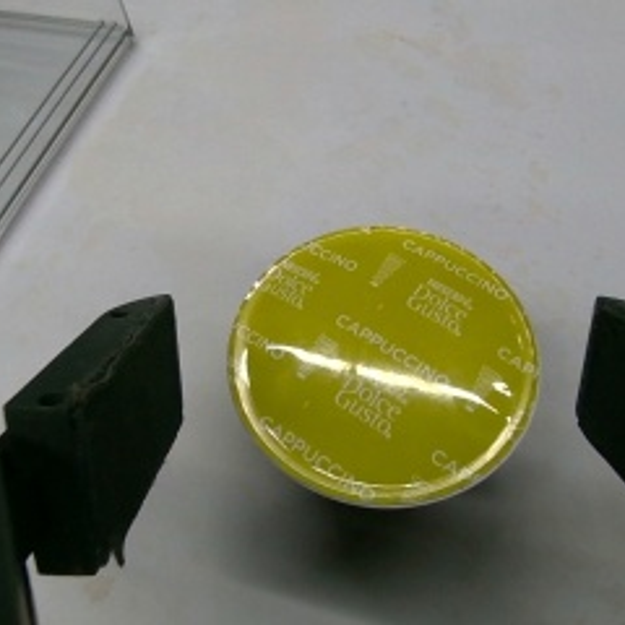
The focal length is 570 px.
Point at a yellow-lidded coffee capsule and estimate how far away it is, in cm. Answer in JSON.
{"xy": [384, 365], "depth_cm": 9.7}
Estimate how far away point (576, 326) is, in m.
0.142
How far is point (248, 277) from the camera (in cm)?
15.2
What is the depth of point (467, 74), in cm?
19.0
